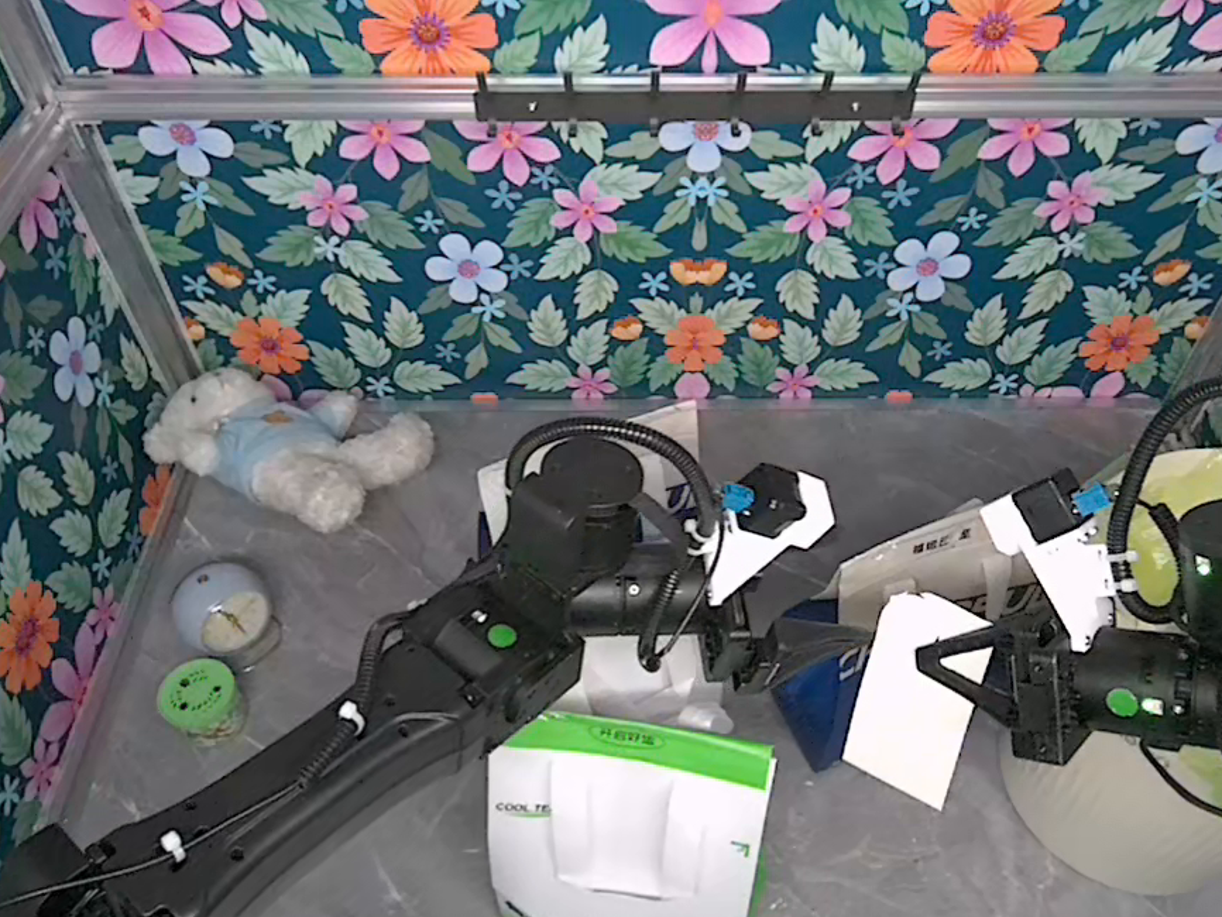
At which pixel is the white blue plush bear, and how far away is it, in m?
(292, 454), 1.068 m
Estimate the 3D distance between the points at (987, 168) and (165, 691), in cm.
93.3
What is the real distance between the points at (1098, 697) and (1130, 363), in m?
0.81
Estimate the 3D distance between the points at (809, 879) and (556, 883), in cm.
24.1
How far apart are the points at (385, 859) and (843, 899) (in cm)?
39.1
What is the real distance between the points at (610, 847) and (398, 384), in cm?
69.7
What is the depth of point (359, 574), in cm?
107.8
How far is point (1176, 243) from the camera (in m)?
1.10
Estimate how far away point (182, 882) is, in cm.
44.1
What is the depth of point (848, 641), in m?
0.62
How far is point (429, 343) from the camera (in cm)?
119.9
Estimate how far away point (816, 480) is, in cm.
57.9
